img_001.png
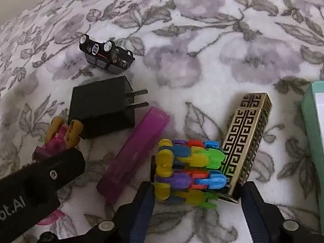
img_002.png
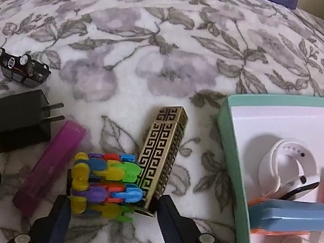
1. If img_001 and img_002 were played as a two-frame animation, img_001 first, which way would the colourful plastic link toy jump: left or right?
Left.
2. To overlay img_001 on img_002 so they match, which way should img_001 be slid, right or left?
Left.
